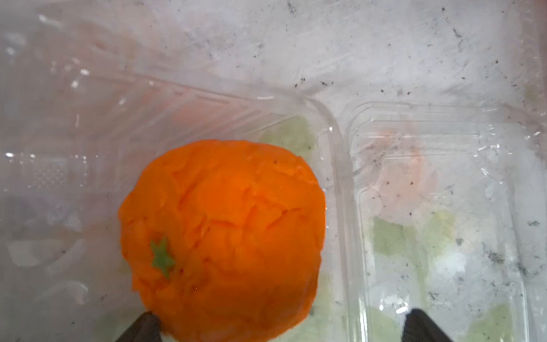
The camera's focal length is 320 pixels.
<question>what is distance of the spot at (408, 98) to the camera</question>
<answer>Around 16.4 cm.</answer>
<question>Could you figure out which of the spot at (116, 173) and the spot at (159, 208) is farther away?</question>
<answer>The spot at (116, 173), by depth.</answer>
<question>Let me check the distance from the spot at (21, 114) to the spot at (159, 208).</question>
<answer>Approximately 7.7 cm.</answer>
<question>From where this photo was taken, how far away is the spot at (469, 148)?</question>
<answer>That's 17.0 cm.</answer>
<question>What is the depth value of the spot at (246, 183)?</question>
<answer>Roughly 9.8 cm.</answer>
<question>Give me the range from the camera to the spot at (322, 208).</question>
<answer>I'd estimate 11.2 cm.</answer>
<question>What's the distance from my viewpoint to the spot at (21, 114)?</question>
<answer>Maybe 12.9 cm.</answer>
